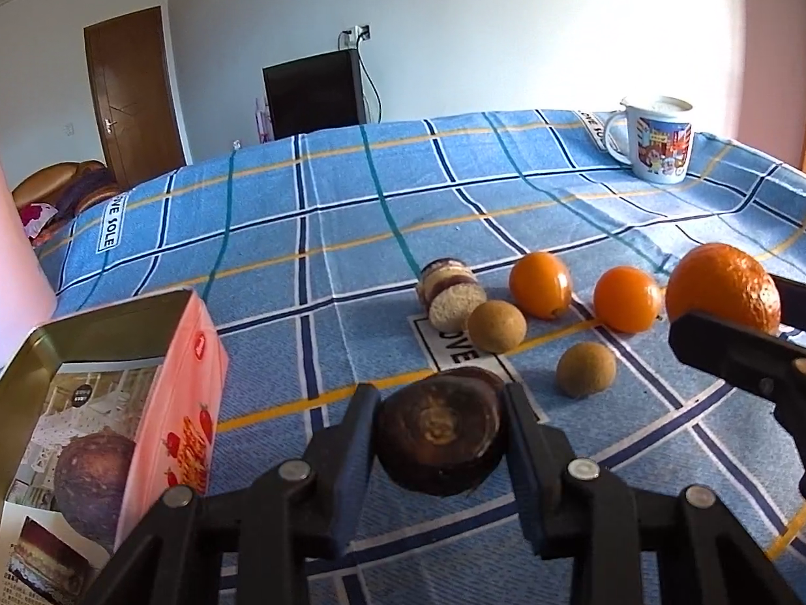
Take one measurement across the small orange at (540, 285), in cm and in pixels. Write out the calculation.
Actual size ≈ 3.8 cm
Opposite edges: (526, 256), (557, 318)
Apparent size = √((557 - 526)² + (318 - 256)²) = 69 px
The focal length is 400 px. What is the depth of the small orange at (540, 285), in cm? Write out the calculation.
Distance from the camera = focal length × actual size / apparent size = 400 × 3.8 / 69 = 22.0 cm
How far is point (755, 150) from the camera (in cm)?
36.8
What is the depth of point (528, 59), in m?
1.12
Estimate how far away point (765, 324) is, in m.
0.10
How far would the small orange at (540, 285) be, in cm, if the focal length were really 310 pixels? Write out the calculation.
Distance from the camera = focal length × actual size / apparent size = 310 × 3.8 / 69 = 17.1 cm
